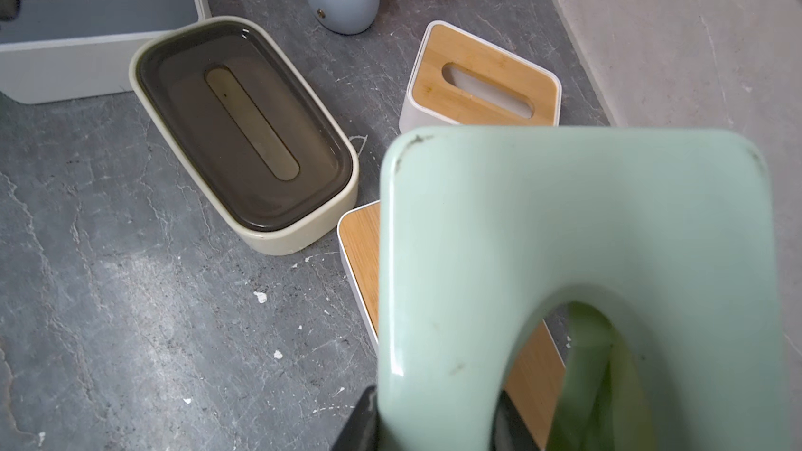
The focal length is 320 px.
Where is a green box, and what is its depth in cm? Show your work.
Location: (567, 231)
Endpoints: (379, 315), (781, 315)
Size in pixels = 781 − 379 = 402 px
Physical size ≈ 10.9 cm
Distance from the camera = focal length × physical size ÷ size in pixels = 320 × 10.9 ÷ 402 = 8.7 cm
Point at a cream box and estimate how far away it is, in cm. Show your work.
Location: (247, 133)
Endpoints: (188, 173), (308, 86)
Size in pixels = √((308 − 188)² + (173 − 86)²) = 148 px
Physical size ≈ 11.8 cm
Distance from the camera = focal length × physical size ÷ size in pixels = 320 × 11.8 ÷ 148 = 25.5 cm
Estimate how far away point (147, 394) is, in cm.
25.8
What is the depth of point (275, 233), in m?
0.253
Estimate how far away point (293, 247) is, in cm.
28.7
